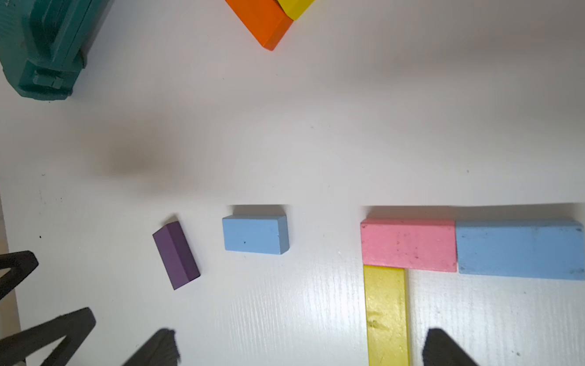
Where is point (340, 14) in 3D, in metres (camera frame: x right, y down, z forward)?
(0.035, -0.115, 0.217)

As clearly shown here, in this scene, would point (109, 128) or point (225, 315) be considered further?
point (109, 128)

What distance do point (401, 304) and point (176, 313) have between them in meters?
0.240

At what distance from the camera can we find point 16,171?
0.462 meters

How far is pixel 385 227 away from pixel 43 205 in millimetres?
487

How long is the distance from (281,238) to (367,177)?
0.273ft

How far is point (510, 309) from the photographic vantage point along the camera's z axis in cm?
18.5

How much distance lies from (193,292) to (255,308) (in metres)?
0.076

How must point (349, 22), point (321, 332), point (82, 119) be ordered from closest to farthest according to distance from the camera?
1. point (349, 22)
2. point (321, 332)
3. point (82, 119)

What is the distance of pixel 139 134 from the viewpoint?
0.323 meters

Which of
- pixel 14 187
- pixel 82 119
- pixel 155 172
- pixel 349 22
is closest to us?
pixel 349 22

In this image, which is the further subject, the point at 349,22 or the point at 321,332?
the point at 321,332

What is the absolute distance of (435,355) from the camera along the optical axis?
88 millimetres

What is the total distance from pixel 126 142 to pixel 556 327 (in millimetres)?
399

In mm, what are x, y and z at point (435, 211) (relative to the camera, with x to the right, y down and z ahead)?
(96, 18, 198)

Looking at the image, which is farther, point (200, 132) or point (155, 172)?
point (155, 172)

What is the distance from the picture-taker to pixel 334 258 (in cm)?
23.4

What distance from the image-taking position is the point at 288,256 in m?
0.253

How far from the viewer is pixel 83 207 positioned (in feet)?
1.260

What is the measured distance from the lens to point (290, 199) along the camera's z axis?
24.7 centimetres

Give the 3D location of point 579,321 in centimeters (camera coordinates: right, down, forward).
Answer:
(16.7, 7.5, 17.0)

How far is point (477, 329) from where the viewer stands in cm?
19.4

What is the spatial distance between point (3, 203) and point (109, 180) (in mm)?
303
